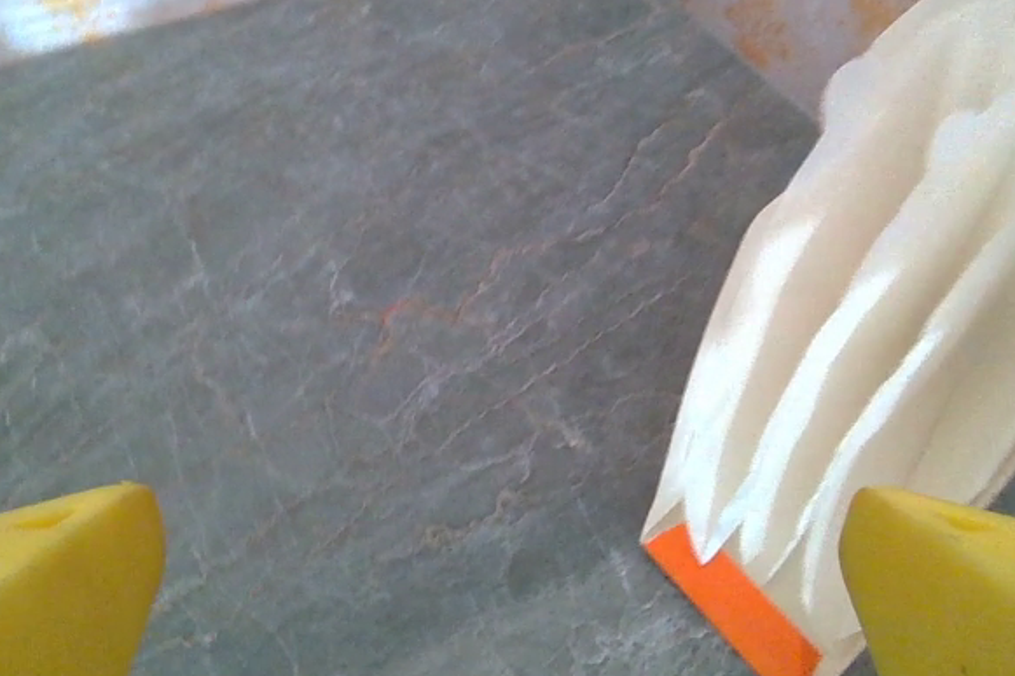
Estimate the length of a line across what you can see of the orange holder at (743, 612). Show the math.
True size ≈ 1.6 cm
Edges: (713, 627), (757, 587)
Apparent size = √((757 - 713)² + (627 - 587)²) = 59 px
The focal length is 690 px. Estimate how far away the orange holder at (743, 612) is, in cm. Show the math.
Distance = focal length · true size / apparent size = 690 · 1.6 / 59 = 18.7 cm
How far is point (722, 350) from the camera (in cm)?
15.8
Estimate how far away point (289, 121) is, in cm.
33.2
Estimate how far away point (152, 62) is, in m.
0.374
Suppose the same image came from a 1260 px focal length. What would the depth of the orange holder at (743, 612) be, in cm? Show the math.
Distance = focal length · true size / apparent size = 1260 · 1.6 / 59 = 34.2 cm
